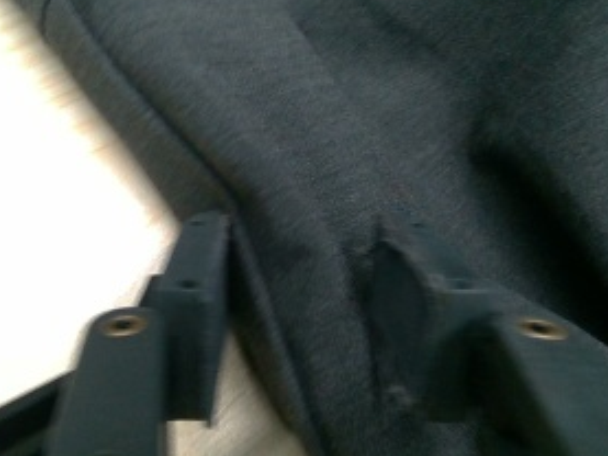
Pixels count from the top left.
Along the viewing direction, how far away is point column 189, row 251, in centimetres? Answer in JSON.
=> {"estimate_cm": 8.3}
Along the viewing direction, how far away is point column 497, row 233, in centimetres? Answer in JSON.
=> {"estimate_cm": 14.9}
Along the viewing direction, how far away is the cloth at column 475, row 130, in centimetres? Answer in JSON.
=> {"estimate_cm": 16.2}
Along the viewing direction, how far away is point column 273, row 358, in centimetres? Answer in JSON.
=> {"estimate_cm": 9.4}
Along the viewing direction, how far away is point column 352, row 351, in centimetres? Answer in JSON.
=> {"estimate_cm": 9.4}
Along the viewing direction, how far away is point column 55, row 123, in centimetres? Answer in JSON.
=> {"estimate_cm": 13.2}
